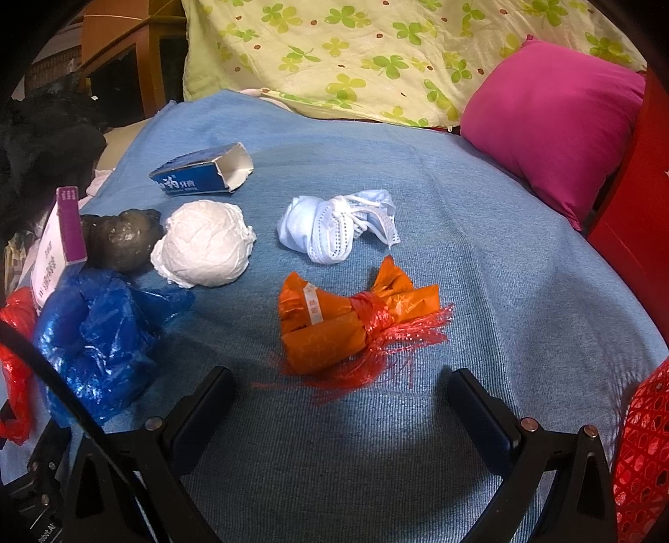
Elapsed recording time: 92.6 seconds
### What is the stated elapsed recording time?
92.6 seconds

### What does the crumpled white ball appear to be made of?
Crumpled paper or tissue

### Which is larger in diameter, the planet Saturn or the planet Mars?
Saturn is larger in diameter than Mars.

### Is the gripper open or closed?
The gripper is open.

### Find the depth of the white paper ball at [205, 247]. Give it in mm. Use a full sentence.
Relative to the camera, the white paper ball at [205, 247] sits at a depth of 124 mm.

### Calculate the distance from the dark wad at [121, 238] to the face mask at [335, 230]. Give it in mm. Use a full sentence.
Taking depth into account, the dark wad at [121, 238] and the face mask at [335, 230] are 145 mm apart.

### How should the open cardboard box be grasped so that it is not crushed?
Gently, with light pressure

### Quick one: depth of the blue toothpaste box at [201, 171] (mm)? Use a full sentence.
The blue toothpaste box at [201, 171] is at a depth of 175 mm.

